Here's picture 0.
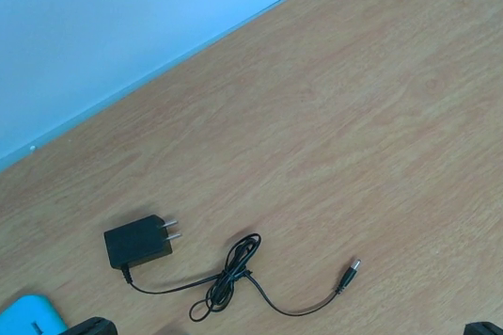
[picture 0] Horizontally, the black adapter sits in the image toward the left.
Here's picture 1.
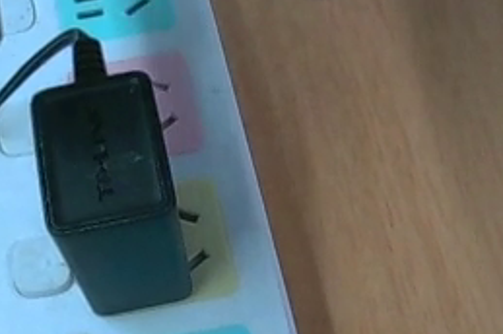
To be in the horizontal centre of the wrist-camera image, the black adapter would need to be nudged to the right.
